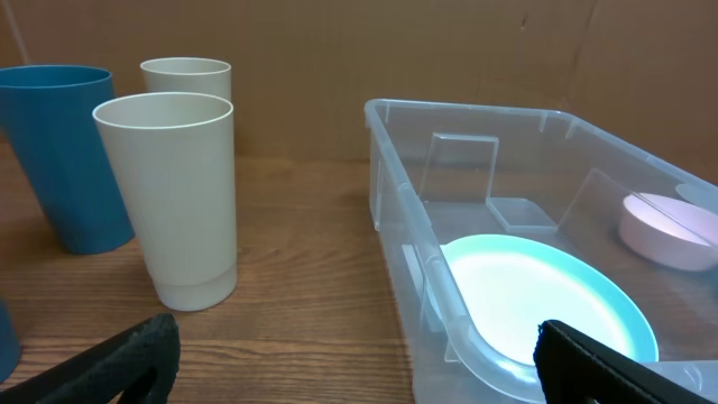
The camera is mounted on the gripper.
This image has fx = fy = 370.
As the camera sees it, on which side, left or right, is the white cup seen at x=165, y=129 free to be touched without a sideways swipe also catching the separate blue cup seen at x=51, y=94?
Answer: Right.
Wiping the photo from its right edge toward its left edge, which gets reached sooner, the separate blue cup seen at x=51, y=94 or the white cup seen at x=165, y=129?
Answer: The white cup.
